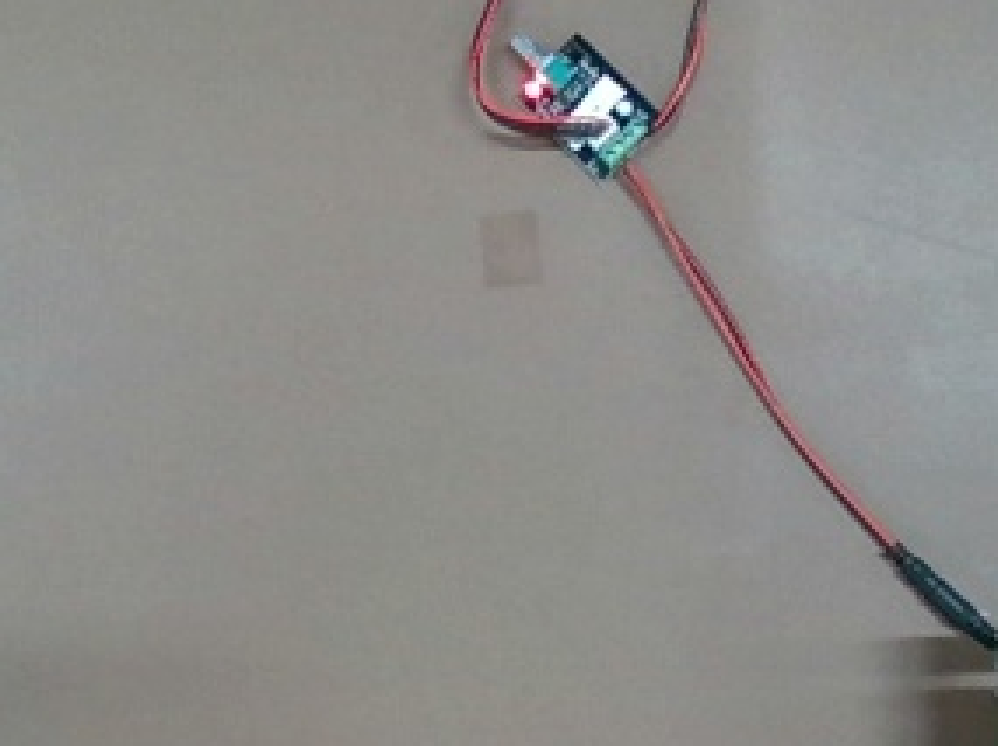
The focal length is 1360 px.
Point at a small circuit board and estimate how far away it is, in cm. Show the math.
Position in the image: (569, 82)
Opposite edges: (521, 40), (633, 151)
Size in the image = √((633 − 521)² + (151 − 40)²) = 158 px
True size ≈ 6.4 cm
Distance from the camera = focal length × true size / size in the image = 1360 × 6.4 / 158 = 55.1 cm
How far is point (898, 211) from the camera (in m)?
0.548
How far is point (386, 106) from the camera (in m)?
0.552
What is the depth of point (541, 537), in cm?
56.6
